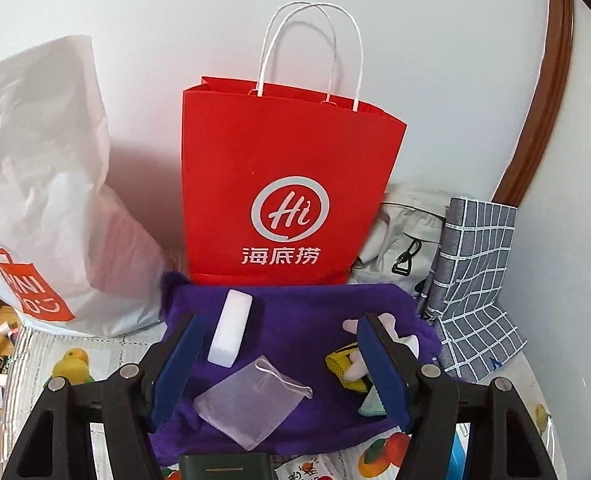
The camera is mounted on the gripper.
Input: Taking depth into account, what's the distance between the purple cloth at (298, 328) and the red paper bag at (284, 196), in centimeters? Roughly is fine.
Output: Around 18 centimeters, point to point.
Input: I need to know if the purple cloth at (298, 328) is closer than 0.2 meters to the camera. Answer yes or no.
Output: no
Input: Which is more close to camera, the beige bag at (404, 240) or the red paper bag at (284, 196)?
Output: The nearer one is the red paper bag.
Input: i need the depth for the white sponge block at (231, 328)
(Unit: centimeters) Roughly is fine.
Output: Depth: 27 centimeters.
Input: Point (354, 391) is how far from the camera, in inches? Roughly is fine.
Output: I'd estimate 11 inches.
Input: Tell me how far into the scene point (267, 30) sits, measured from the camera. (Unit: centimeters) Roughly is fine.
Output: About 25 centimeters.
